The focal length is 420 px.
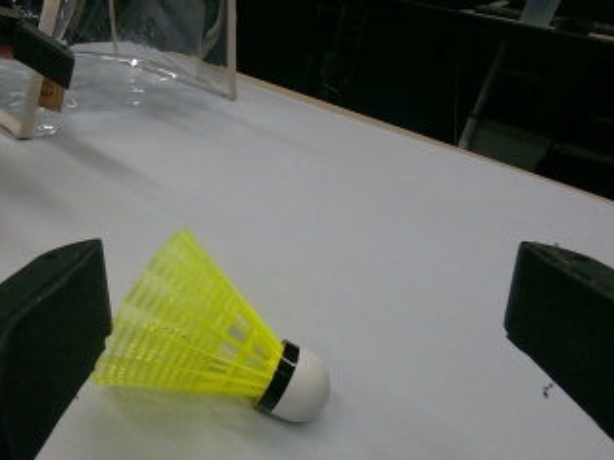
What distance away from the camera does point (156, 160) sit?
32.7 centimetres

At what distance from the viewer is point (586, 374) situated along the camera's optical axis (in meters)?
0.080

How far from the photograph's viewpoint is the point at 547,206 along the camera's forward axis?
390 millimetres

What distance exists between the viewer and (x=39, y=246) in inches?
8.48

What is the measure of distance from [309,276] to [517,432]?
11.8 centimetres

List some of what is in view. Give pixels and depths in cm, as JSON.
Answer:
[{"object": "shuttlecock", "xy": [202, 336], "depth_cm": 14.2}]

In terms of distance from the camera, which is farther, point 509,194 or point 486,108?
point 486,108

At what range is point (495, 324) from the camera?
23.5cm

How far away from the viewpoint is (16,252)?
0.682 feet

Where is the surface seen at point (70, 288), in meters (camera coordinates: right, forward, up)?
(-0.040, 0.067, -0.010)

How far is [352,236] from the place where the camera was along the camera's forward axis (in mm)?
285

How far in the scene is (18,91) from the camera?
1.207 feet

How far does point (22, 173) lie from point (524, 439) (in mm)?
327

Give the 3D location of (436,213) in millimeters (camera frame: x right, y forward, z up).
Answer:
(100, 335, 13)

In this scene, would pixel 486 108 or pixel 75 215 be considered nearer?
pixel 75 215

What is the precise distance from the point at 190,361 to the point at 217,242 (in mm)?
116

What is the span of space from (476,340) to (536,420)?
0.045m

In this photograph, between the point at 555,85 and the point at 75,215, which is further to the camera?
the point at 555,85
